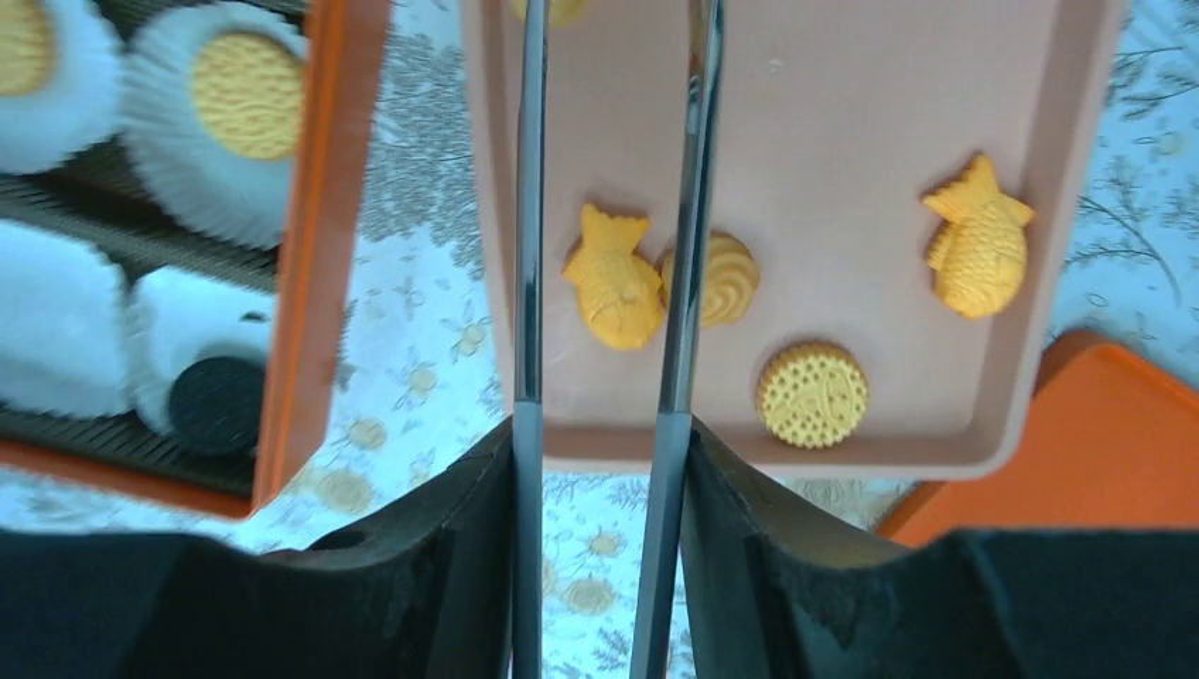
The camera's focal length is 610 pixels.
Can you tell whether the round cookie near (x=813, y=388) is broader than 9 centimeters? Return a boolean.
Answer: False
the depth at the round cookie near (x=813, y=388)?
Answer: Roughly 26.7 centimeters
